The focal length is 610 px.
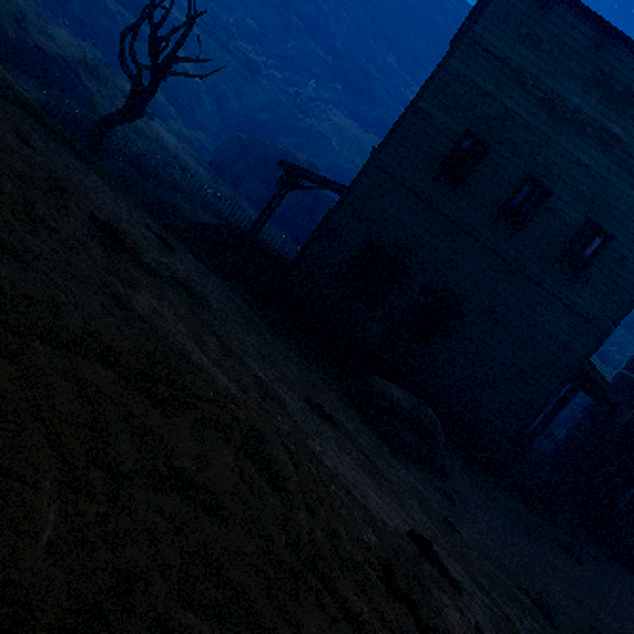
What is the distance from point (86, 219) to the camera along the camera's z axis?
24.5 ft

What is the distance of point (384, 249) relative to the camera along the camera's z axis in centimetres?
1695

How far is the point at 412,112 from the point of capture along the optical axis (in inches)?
643

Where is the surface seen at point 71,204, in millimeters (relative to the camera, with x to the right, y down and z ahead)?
(-3184, -1471, 7542)

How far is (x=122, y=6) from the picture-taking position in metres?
56.3

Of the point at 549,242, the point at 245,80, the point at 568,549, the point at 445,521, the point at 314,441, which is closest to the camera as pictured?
the point at 314,441

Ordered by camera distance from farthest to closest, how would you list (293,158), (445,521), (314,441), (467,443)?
(293,158)
(467,443)
(445,521)
(314,441)

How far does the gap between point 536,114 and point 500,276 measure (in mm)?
4323

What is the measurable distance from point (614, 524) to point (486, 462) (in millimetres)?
5075

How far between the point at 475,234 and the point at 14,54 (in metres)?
21.3

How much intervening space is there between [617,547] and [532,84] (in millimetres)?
14045

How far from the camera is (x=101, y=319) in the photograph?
3301 millimetres

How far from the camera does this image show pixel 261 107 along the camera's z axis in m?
74.9

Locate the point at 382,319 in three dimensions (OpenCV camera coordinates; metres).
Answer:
(1.78, 0.03, 17.33)

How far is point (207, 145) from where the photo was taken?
56820 mm

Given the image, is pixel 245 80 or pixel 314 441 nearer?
pixel 314 441

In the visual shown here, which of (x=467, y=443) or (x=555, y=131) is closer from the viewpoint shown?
(x=555, y=131)

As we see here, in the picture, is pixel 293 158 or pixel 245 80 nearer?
pixel 293 158

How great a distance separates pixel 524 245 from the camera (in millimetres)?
16843

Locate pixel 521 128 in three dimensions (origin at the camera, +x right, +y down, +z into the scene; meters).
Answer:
(5.32, -5.03, 16.30)

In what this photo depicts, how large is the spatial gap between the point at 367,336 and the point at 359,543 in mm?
14335

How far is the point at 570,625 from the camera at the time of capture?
1163cm

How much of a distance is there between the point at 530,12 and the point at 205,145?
4443cm
